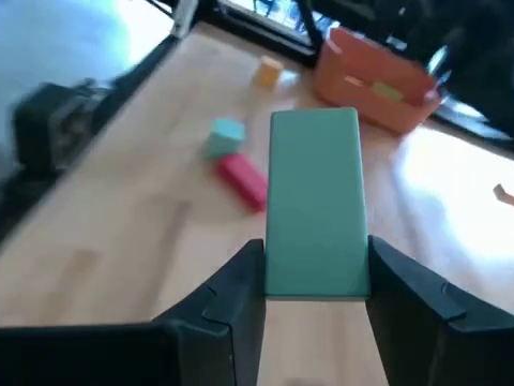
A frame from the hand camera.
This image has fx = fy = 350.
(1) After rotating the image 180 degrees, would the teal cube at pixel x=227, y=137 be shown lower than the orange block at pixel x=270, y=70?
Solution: no
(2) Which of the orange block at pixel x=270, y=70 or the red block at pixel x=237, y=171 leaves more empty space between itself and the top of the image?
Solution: the red block
